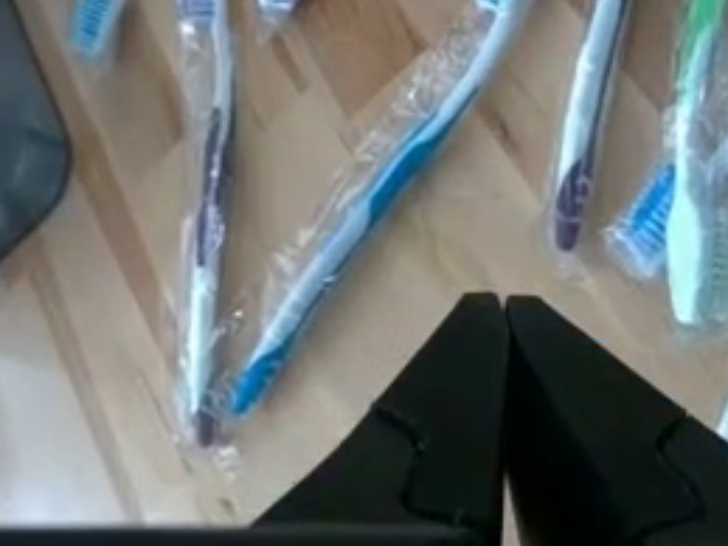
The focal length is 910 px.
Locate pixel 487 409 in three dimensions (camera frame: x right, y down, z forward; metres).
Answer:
(0.010, 0.011, 0.075)

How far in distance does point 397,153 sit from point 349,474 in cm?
23.4

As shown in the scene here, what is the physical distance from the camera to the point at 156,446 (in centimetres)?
33.9

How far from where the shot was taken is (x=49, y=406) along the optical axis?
373 millimetres

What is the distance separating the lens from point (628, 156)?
259 mm

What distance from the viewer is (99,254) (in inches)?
14.66

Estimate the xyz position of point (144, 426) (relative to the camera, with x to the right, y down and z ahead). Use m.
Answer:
(-0.079, 0.055, 0.344)

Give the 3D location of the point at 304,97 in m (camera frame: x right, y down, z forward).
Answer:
(-0.021, -0.064, 0.329)

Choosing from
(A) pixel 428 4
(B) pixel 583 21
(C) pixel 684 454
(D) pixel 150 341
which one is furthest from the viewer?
(D) pixel 150 341

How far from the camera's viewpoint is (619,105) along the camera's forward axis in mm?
262

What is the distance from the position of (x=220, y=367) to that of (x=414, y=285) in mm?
80

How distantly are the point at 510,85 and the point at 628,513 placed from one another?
0.237 meters

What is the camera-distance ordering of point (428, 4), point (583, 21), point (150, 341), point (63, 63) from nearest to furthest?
point (583, 21) < point (428, 4) < point (150, 341) < point (63, 63)

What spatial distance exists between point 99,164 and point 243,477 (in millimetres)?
147

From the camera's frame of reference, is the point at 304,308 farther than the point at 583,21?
Yes

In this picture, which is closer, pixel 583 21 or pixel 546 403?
pixel 546 403

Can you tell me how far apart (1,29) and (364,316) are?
0.223 meters

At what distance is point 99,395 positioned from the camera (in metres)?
0.359

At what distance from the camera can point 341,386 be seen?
0.301 metres

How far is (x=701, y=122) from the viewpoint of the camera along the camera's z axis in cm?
23.0

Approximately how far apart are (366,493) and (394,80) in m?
0.258

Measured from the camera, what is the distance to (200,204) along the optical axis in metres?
0.340
